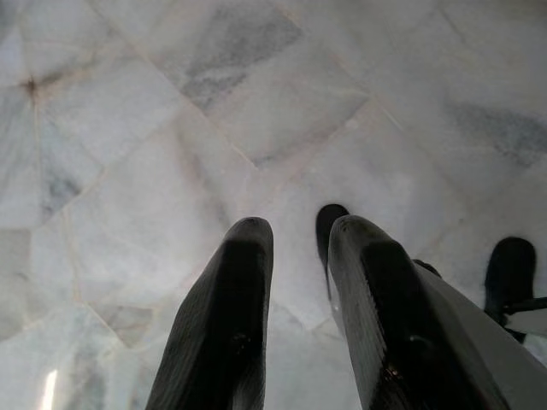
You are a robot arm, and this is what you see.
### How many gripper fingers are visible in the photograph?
Two fingers

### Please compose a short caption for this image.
Gripper above a pale marble floor

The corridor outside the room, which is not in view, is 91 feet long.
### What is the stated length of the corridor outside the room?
The corridor is stated to be 91 feet long.

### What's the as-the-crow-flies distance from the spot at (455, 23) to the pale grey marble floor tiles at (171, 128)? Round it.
About 22 in apart.

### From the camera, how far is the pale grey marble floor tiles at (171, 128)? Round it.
Roughly 27 in from the viewpoint.

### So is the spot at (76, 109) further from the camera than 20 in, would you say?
Yes.

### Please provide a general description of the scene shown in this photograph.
The camera looks down on a pale, polished marble floor with grey veining and visible seams. The dark fingers of a gripper extend into view from the bottom edge. Dark footwear is visible towards the lower right.

